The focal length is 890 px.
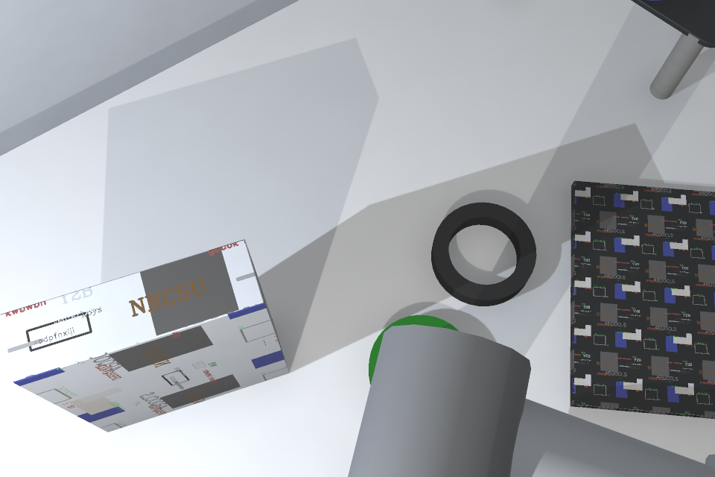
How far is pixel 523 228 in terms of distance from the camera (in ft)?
3.136

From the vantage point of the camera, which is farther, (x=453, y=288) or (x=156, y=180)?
(x=156, y=180)

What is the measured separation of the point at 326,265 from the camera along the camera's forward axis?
38.05 inches

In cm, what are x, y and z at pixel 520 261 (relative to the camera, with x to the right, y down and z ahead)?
(17.2, 2.4, 94.3)

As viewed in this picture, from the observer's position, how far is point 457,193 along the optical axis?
0.996 meters

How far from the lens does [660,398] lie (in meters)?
0.905

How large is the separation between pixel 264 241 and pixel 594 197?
0.365 meters

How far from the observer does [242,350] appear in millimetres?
782

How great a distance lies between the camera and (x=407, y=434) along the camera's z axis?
35.5 cm

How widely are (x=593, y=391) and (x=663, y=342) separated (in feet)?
0.305

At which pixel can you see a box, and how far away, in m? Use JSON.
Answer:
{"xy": [148, 340], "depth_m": 0.666}

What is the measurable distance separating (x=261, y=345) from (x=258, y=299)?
120 mm

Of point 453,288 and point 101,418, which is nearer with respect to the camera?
point 101,418

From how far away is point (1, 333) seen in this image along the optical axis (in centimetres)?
94.0

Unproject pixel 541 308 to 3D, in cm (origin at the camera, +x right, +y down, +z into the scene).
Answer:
(19.5, 7.4, 95.1)

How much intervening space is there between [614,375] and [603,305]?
0.073 m

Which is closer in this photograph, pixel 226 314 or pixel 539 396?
pixel 226 314

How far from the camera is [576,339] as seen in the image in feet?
3.035
